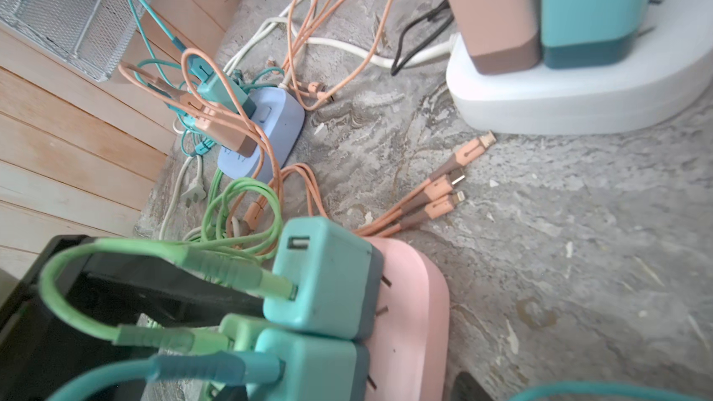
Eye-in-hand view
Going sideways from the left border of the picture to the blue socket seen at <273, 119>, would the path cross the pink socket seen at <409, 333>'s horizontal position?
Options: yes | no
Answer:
no
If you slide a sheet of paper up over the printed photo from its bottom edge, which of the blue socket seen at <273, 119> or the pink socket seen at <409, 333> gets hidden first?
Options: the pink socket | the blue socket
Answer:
the pink socket
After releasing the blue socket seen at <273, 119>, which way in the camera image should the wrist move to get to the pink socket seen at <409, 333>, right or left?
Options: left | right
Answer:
right
